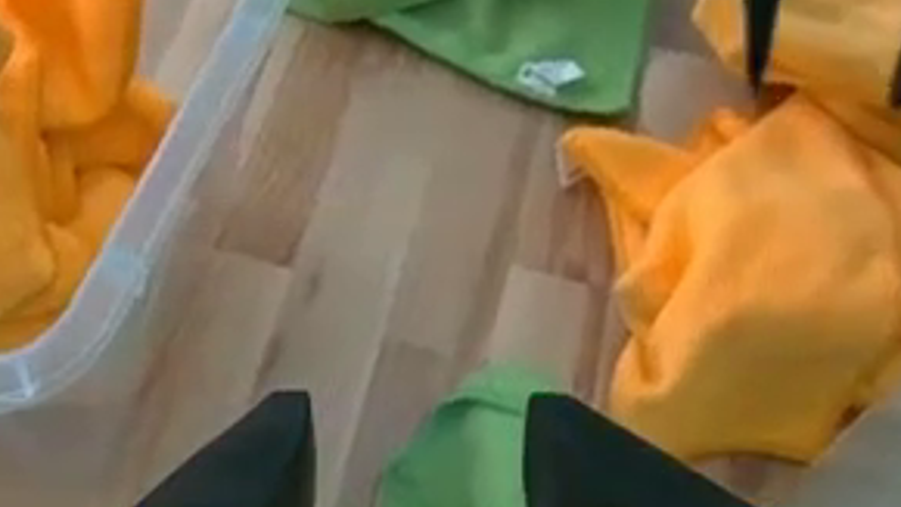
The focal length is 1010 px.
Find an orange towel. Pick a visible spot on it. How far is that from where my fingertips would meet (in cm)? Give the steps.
Where the fingertips would meet: at (433, 447), depth ~ 11.0 cm
Orange towel: at (790, 247), depth ~ 37.4 cm
Ahead = object depth - fingertip depth = 37.4 - 11.0 = 26.4 cm
Right of the fingertips ~ 15.8 cm
Down from the fingertips ~ -2.8 cm
Total distance = sqrt(ahead**2 + right**2 + down**2) = sqrt(26.4**2 + 15.8**2 + (-2.8)**2) = 30.9 cm
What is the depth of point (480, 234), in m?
0.44
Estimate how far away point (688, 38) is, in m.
0.51
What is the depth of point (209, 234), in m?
0.43
